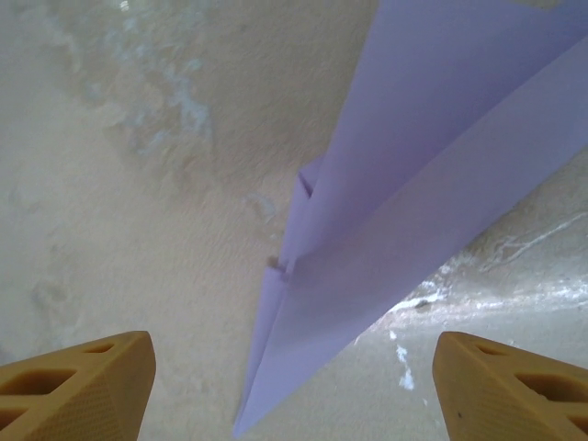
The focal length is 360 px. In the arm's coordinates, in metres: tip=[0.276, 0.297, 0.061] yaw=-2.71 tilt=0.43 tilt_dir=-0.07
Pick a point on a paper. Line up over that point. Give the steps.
Paper: pixel (466, 106)
Going straight down, the gripper lands at: (341, 278)
Error right in the picture ≈ 0.036 m
Error up in the picture ≈ 0.062 m
Picture right, in the arm's axes = (cos(yaw), sin(yaw)) = (cos(-2.71), sin(-2.71)) = (-0.908, -0.418)
Picture up, in the arm's axes = (-sin(yaw), cos(yaw)) = (0.418, -0.908)
Move = error right · picture right + error up · picture up = 0.036 · (-0.908, -0.418) + 0.062 · (0.418, -0.908) = (-0.007, -0.071) m
New position = tip + move = (0.276, 0.297) + (-0.007, -0.071) = (0.269, 0.226) m
Distance to move = √((-0.007)² + (-0.071)²) = 0.071 m
Lined up before the move (within 0.02 m)? 0.071 ≥ 0.02, so no
